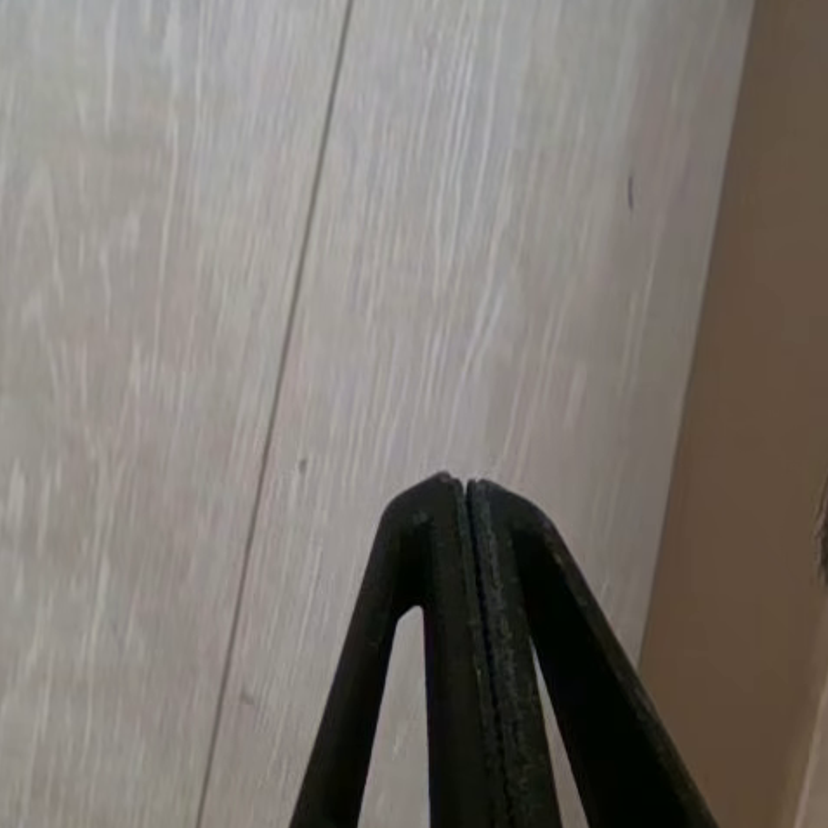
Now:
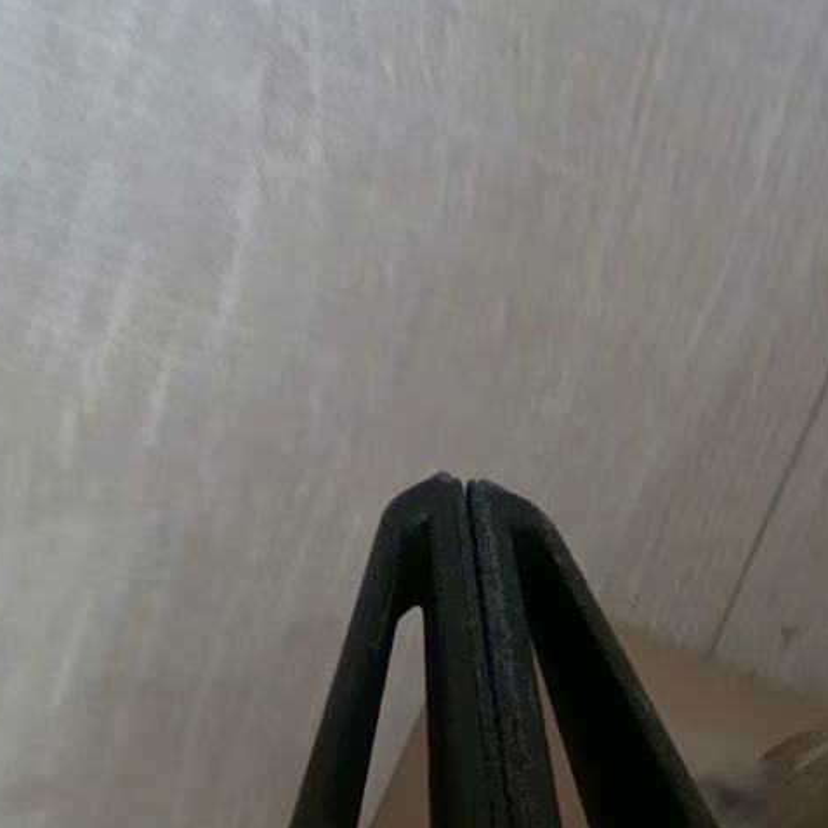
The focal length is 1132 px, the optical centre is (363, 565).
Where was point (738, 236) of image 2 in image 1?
out of view
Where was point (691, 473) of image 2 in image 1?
out of view
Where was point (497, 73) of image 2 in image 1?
out of view
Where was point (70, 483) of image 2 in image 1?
out of view
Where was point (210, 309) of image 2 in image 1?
out of view
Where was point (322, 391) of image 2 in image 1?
out of view
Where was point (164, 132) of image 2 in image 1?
out of view
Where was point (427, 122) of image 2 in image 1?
out of view
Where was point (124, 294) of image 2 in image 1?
out of view
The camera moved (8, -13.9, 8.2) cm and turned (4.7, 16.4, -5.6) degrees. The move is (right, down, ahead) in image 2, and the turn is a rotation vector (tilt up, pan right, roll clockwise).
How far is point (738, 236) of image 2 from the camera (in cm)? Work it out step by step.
Match in image 1: out of view, so can't triangulate
Estimated depth ≈ 24.7 cm
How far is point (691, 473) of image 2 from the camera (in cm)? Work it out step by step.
Match in image 1: out of view, so can't triangulate
Estimated depth ≈ 25.9 cm
